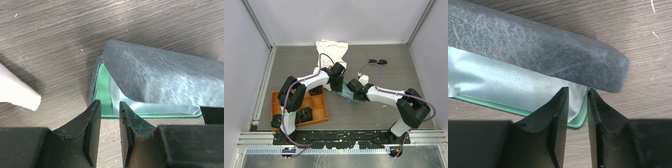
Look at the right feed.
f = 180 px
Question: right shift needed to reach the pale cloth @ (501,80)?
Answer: no

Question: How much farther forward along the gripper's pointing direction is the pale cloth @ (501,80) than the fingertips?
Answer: 14 millimetres in the pointing direction.

